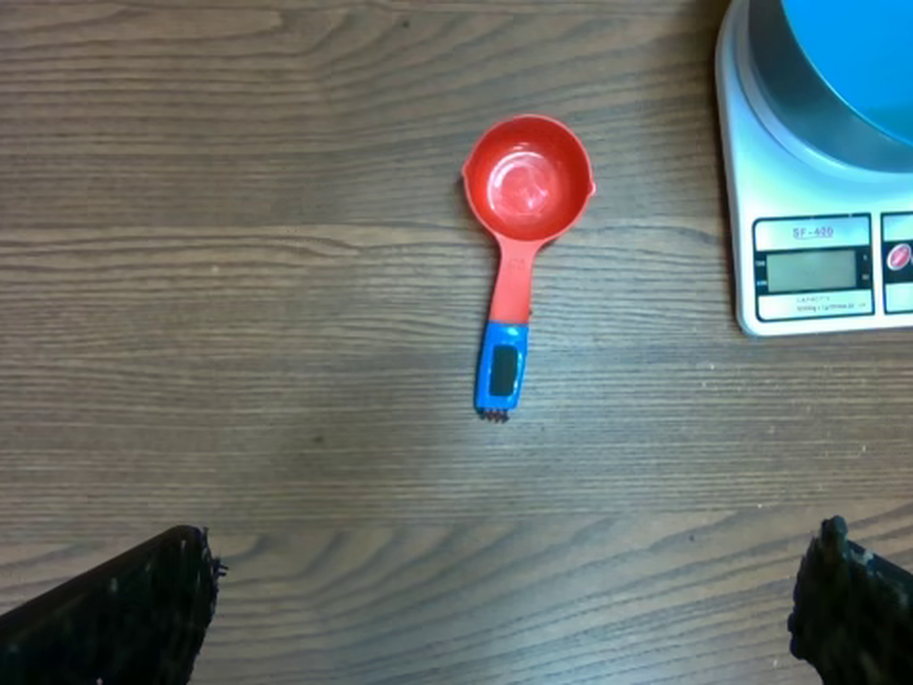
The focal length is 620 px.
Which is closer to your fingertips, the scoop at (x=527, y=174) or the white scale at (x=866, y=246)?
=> the scoop
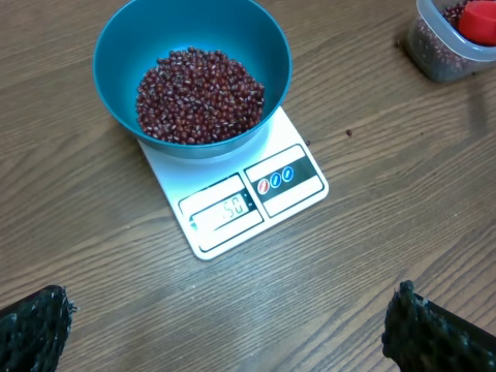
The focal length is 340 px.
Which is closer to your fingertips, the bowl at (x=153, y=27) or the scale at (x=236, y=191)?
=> the scale
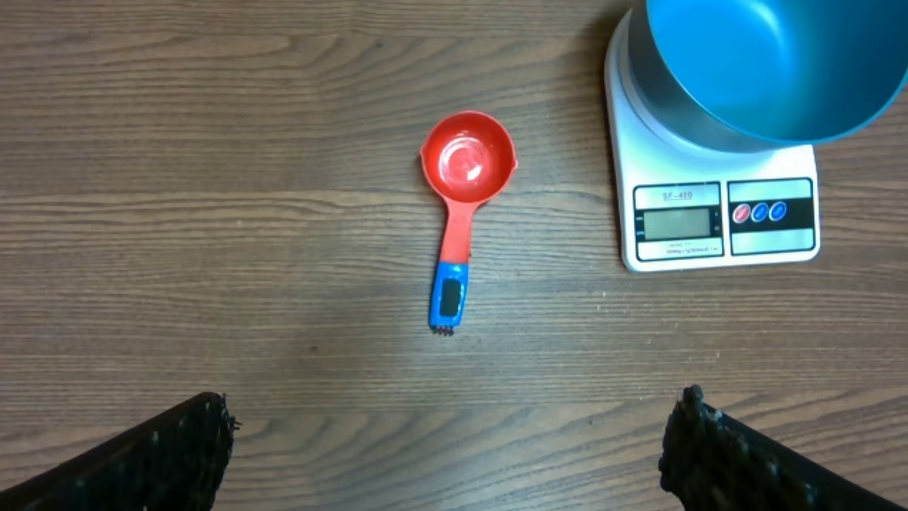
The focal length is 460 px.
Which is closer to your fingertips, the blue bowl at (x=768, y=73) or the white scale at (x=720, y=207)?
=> the white scale
